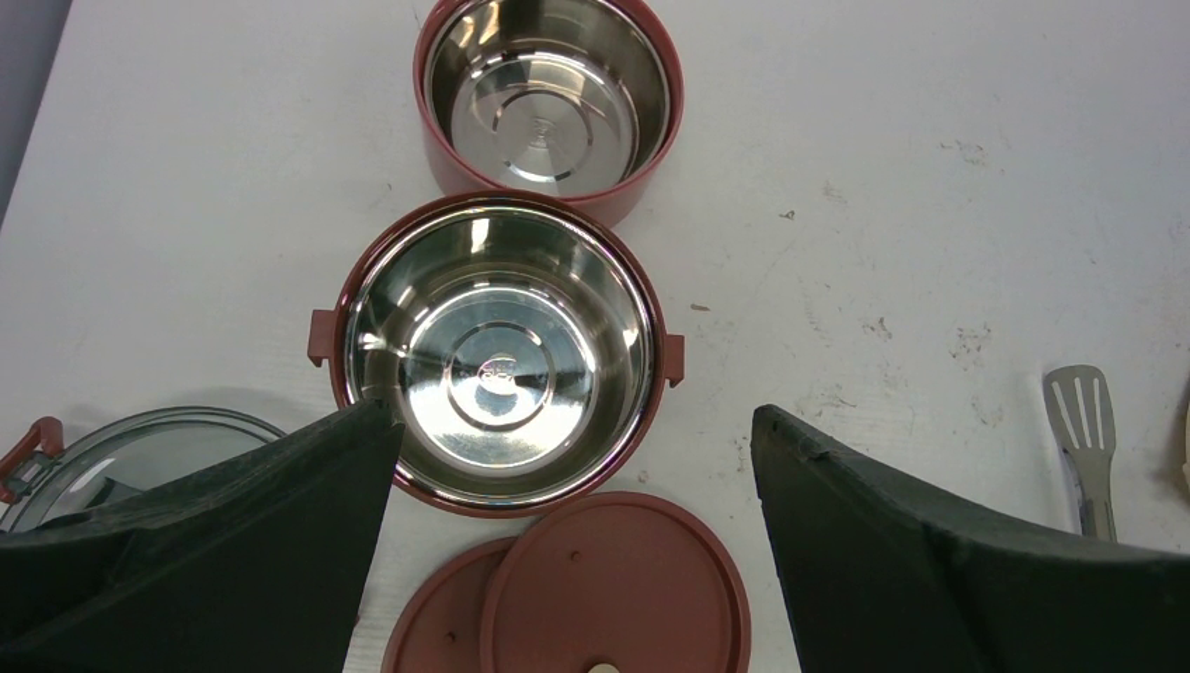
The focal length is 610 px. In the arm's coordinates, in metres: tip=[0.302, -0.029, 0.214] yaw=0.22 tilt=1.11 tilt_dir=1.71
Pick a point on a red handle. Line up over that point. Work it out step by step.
Red handle: at (42, 435)
Spot straight below the gripper: (521, 450)
Offset right in the image ≈ -0.226 m
Offset up in the image ≈ 0.000 m
Image right, in the arm's axes = (cos(yaw), sin(yaw)) = (cos(0.22), sin(0.22)) = (0.976, 0.218)
Image up, in the arm's axes = (-sin(yaw), cos(yaw)) = (-0.218, 0.976)
Move = offset right × image right + offset up × image up = -0.226 × (0.976, 0.218) + 0.000 × (-0.218, 0.976) = (-0.221, -0.049) m
Goal = tip + move = (0.302, -0.029) + (-0.221, -0.049) = (0.081, -0.078) m
Distance to move = √((-0.221)² + (-0.049)²) = 0.226 m
Lined up to begin with (within 0.02 m)? 0.226 ≥ 0.02, so no
